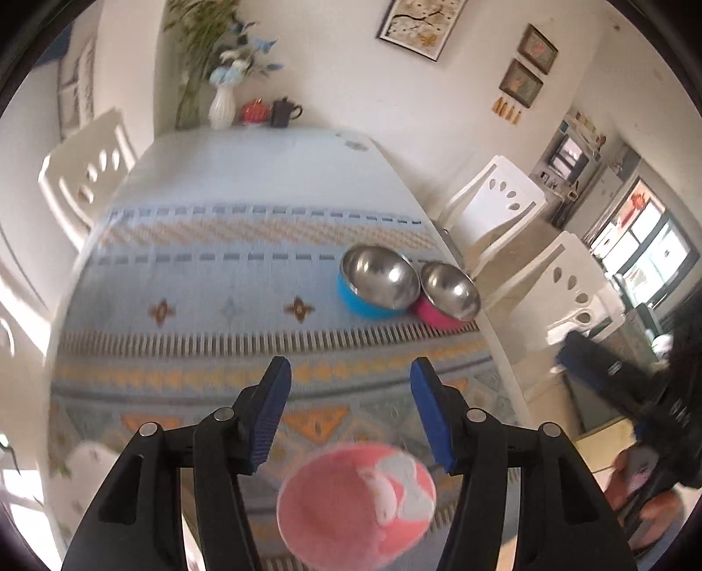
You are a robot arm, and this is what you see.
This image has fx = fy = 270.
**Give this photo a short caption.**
Dining table with a patterned tablecloth

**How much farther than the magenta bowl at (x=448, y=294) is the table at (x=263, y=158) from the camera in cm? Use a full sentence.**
The front-to-back separation from the magenta bowl at (x=448, y=294) back to the table at (x=263, y=158) is 18.2 centimeters.

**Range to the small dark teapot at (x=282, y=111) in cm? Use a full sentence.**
The depth of the small dark teapot at (x=282, y=111) is 71.1 centimeters.

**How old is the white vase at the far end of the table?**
I can't tell the vase's age from a photo.

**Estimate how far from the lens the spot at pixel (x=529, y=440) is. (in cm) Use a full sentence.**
The spot at pixel (x=529, y=440) sits 6.5 centimeters from the camera.

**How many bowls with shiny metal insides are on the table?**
Two bowls

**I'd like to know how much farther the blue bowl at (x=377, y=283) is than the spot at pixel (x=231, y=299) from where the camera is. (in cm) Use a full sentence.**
Taking the spot at pixel (x=231, y=299) as the reference, the blue bowl at (x=377, y=283) is farther away by 5.1 centimeters.

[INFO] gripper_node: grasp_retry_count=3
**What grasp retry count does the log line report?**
The log line reports a grasp retry count of 3.

